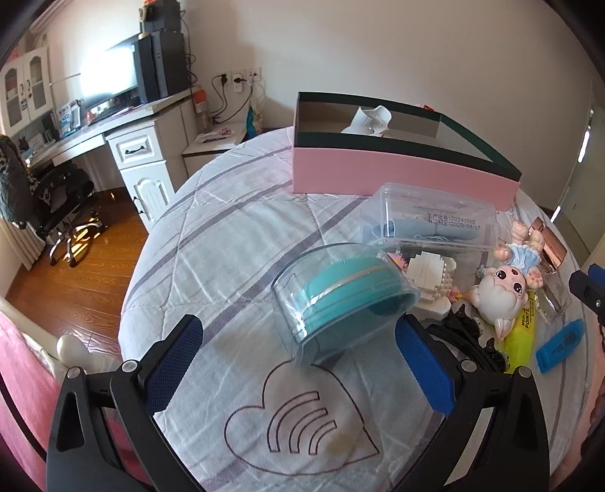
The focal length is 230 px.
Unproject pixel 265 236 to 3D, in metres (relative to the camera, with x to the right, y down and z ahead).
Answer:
(-0.023, -0.009, 0.168)

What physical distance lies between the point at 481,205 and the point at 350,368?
0.136 m

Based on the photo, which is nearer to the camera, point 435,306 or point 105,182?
point 435,306

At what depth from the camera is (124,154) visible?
2.601ft

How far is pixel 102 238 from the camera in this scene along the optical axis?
1.220 meters

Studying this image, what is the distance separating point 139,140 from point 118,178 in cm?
110.9

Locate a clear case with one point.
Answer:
(346,293)

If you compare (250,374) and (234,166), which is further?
(234,166)

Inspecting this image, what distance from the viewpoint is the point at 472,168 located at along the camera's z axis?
0.181 meters

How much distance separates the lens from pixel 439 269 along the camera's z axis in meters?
0.117

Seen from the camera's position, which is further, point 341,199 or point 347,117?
point 347,117

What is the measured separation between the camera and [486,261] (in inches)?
6.07

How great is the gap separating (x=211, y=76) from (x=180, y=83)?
212 mm

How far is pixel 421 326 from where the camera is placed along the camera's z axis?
0.296ft

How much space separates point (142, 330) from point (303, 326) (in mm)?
106

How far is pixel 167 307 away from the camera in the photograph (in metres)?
0.126

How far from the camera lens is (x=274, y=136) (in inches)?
12.48

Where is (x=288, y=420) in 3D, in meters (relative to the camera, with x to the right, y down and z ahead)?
(-0.004, 0.079, 0.086)
